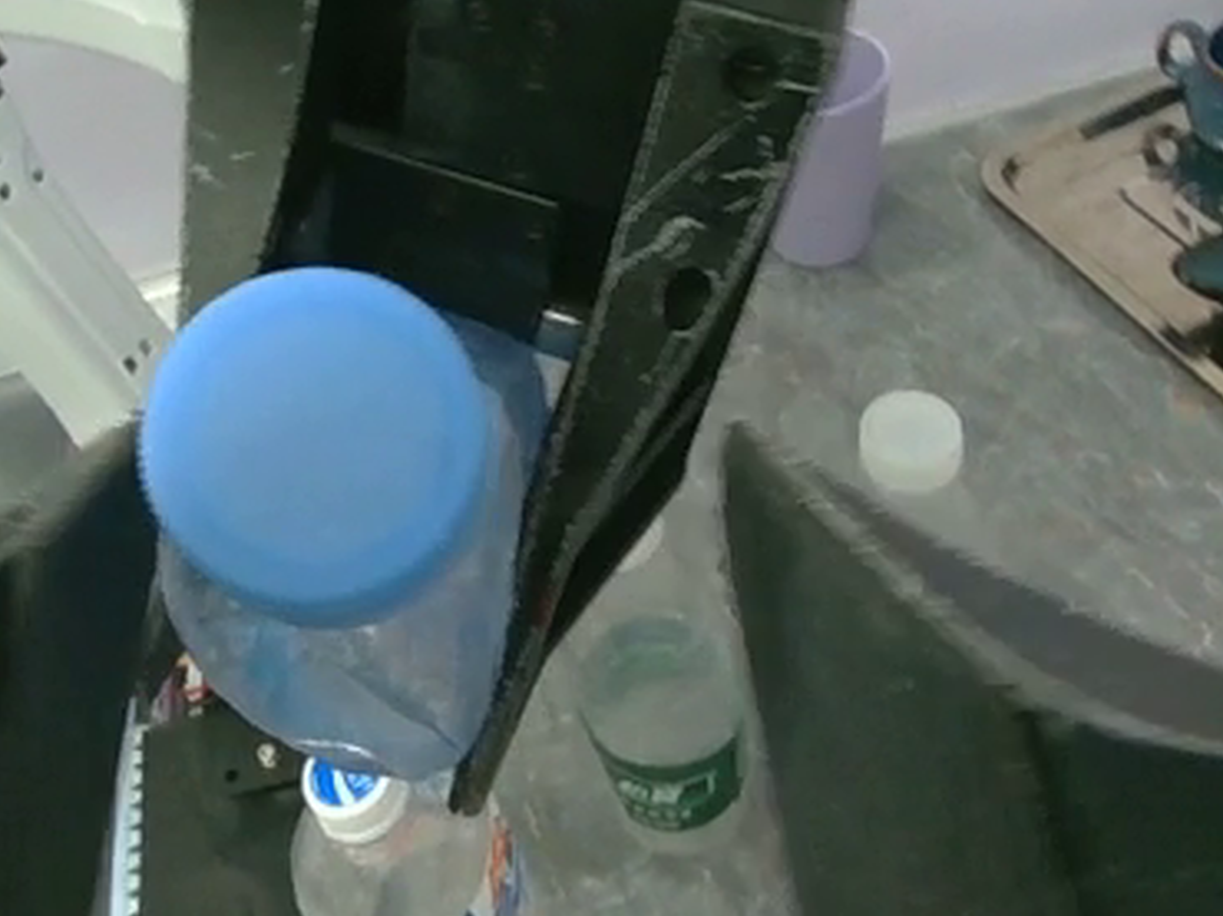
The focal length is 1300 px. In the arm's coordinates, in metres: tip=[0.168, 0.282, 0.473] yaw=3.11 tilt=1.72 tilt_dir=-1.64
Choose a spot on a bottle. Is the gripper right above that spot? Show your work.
Bottle: pixel (418, 894)
Going straight down, the gripper lands at: (502, 634)
Error right in the picture ≈ -0.076 m
Error up in the picture ≈ 0.087 m (measured in the arm's xy plane; from this camera angle, the point appears below the landing spot)
Picture right, in the arm's axes = (cos(yaw), sin(yaw)) = (cos(3.11), sin(3.11)) = (-1.000, 0.032)
Picture up, in the arm's axes = (-sin(yaw), cos(yaw)) = (-0.032, -1.000)
Move = error right · picture right + error up · picture up = -0.076 · (-1.000, 0.032) + 0.087 · (-0.032, -1.000) = (0.073, -0.089) m
Target = tip + move = (0.168, 0.282) + (0.073, -0.089) = (0.241, 0.193) m
Length of the move = √(0.073² + (-0.089)²) = 0.115 m
Lined up (within 0.02 m)? 0.115 ≥ 0.02, so no
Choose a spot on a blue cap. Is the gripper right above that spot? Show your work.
Blue cap: pixel (315, 441)
Going straight down, the gripper lands at: (502, 634)
Error right in the picture ≈ -0.004 m
Error up in the picture ≈ -0.021 m (measured in the arm's xy plane; from this camera angle, the point appears above the landing spot)
Picture right, in the arm's axes = (cos(yaw), sin(yaw)) = (cos(3.11), sin(3.11)) = (-1.000, 0.032)
Picture up, in the arm's axes = (-sin(yaw), cos(yaw)) = (-0.032, -1.000)
Move = error right · picture right + error up · picture up = -0.004 · (-1.000, 0.032) + (-0.021) · (-0.032, -1.000) = (0.005, 0.021) m
Target = tip + move = (0.168, 0.282) + (0.005, 0.021) = (0.173, 0.303) m
Length of the move = √(0.005² + 0.021²) = 0.022 m
Lined up (within 0.02 m)? 0.022 ≥ 0.02, so no
